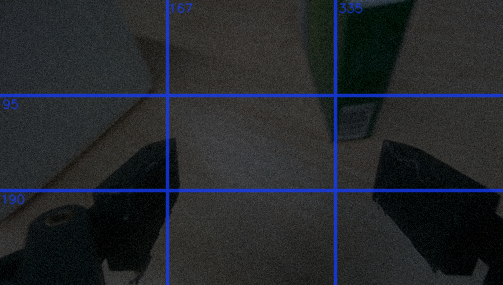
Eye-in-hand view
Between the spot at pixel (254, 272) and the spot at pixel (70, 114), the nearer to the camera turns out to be the spot at pixel (254, 272).
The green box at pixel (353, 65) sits 12.9 cm from the camera.
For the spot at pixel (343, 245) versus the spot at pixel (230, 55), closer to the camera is the spot at pixel (343, 245).
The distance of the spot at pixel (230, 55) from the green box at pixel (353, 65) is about 15.5 cm.
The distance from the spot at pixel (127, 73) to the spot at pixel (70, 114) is 5.1 cm.
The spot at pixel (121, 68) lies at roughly 19.4 cm from the camera.
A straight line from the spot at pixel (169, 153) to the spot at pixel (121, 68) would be 13.9 cm long.
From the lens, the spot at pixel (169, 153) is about 9.0 cm away.
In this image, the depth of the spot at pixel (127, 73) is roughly 20.0 cm.
